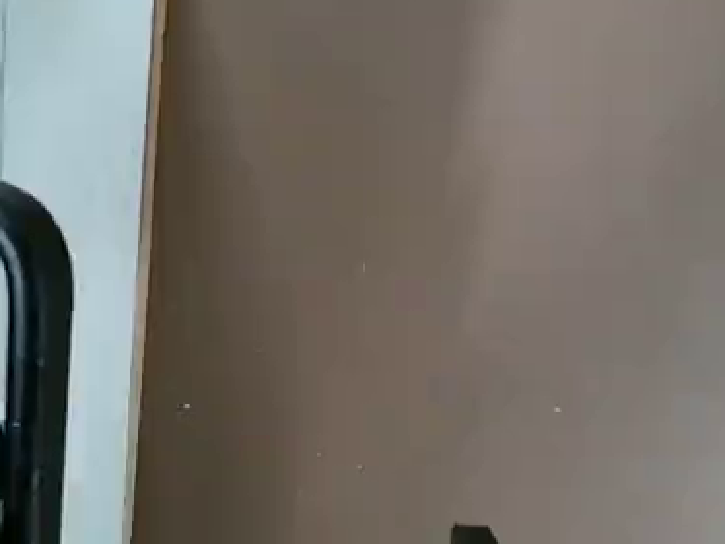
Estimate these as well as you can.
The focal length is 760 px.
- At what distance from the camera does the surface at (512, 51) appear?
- 0.256 meters.
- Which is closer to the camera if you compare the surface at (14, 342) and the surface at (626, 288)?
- The surface at (14, 342).
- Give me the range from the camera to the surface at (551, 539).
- 0.282 meters.
